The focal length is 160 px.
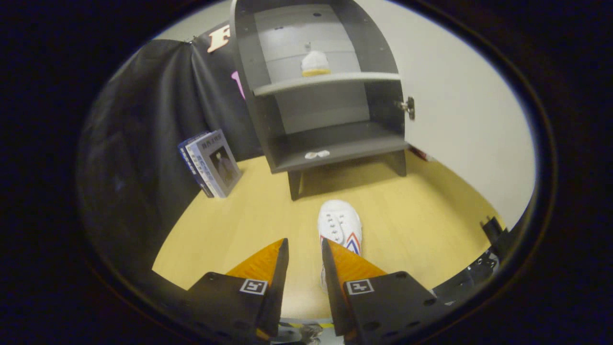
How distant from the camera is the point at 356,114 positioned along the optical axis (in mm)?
547

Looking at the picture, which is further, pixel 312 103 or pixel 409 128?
pixel 312 103

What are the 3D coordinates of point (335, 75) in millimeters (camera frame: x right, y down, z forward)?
(46, -219, 230)

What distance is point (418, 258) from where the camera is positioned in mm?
201

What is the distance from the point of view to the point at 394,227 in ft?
0.93

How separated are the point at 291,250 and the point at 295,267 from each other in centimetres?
4.7

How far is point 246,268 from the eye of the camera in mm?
85

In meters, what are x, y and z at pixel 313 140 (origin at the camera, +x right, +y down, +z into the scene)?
(0.009, -0.130, 0.453)

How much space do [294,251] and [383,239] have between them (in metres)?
0.18

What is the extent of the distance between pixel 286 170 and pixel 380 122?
39.2 centimetres

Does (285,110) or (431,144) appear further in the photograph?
(285,110)

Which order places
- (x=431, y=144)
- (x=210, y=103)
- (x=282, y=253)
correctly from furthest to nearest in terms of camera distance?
(x=210, y=103), (x=431, y=144), (x=282, y=253)

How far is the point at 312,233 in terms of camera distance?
325 mm

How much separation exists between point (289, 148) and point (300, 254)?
0.31 m

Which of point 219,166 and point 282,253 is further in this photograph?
point 219,166

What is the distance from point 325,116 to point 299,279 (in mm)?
581

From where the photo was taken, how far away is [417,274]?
0.17 meters

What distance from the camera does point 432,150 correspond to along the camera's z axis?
0.824 ft

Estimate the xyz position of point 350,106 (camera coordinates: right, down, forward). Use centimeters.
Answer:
(14.9, -31.6, 52.5)

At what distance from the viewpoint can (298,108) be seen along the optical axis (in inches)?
20.36

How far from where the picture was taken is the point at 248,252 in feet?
1.01

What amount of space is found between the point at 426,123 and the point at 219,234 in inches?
24.05

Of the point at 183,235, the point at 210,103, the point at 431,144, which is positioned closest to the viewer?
the point at 431,144
